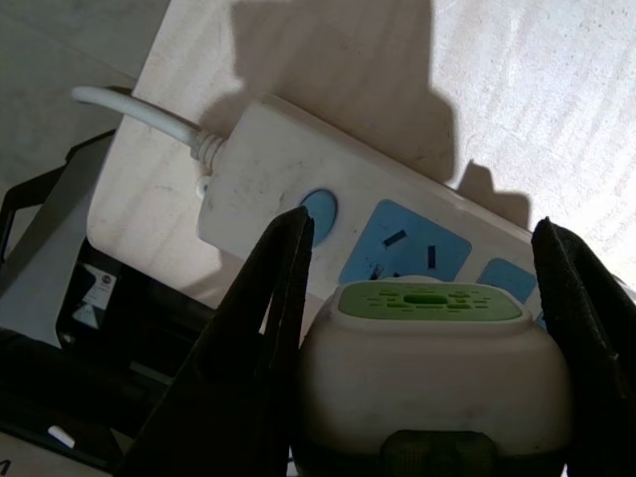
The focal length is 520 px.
Question: Quick one: point (517,457) nearer the lens than point (63,97)? (yes/no)
Answer: Yes

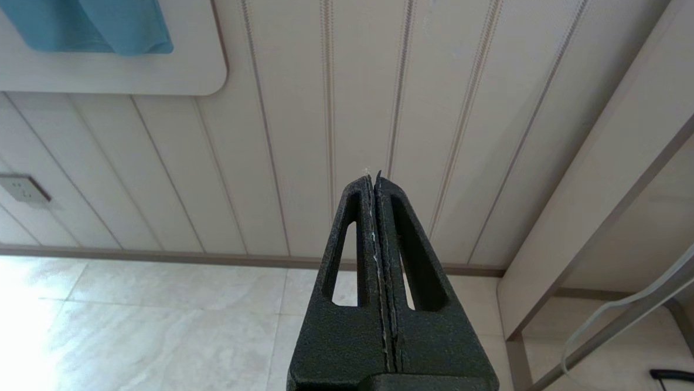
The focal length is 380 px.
Question: Quick one: point (286,239) nearer the lens than point (433,96)? (yes/no)
Answer: No

